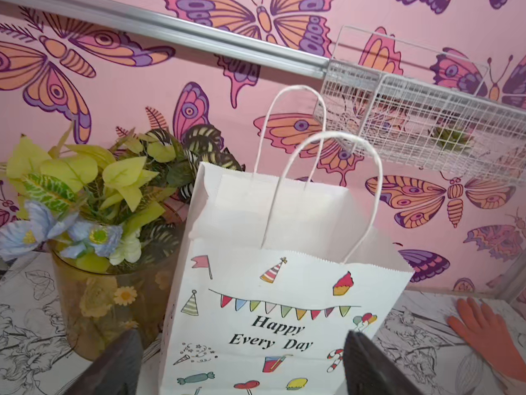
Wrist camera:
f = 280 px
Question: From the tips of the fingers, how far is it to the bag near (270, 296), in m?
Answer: 0.160 m.

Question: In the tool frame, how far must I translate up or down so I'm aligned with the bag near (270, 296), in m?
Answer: 0.104 m down.

